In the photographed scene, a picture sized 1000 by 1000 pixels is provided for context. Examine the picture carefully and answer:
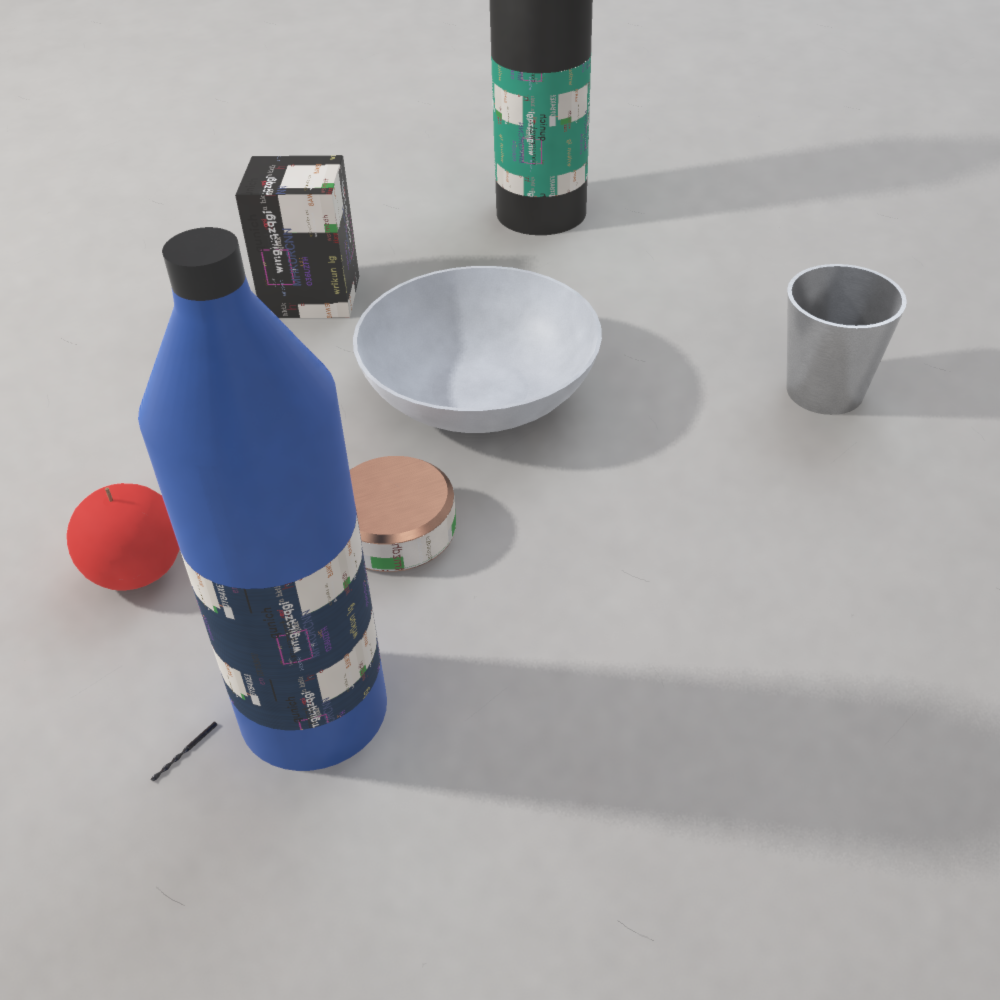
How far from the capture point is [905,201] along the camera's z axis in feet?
3.494

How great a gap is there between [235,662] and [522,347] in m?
0.420

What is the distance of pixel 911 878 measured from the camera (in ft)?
1.850

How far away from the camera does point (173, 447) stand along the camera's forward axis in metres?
0.463

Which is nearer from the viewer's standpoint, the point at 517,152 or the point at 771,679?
the point at 771,679

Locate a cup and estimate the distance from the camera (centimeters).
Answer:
(833, 350), 78.5 centimeters

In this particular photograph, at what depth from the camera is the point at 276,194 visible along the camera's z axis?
86.7 cm

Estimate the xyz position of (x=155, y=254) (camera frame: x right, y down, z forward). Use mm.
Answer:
(-325, -232, 1032)

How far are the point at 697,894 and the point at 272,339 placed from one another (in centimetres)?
34.9

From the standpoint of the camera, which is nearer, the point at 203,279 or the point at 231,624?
the point at 203,279

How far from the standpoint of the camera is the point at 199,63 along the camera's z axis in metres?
1.359

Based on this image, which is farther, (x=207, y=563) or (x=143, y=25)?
(x=143, y=25)

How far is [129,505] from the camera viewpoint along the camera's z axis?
69.0 cm

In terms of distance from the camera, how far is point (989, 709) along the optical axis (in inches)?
25.10

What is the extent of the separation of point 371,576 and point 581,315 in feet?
0.914

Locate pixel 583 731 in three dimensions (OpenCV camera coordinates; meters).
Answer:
(0.048, 0.134, 0.634)

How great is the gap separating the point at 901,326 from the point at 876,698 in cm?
39.3

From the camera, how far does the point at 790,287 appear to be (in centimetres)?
80.4
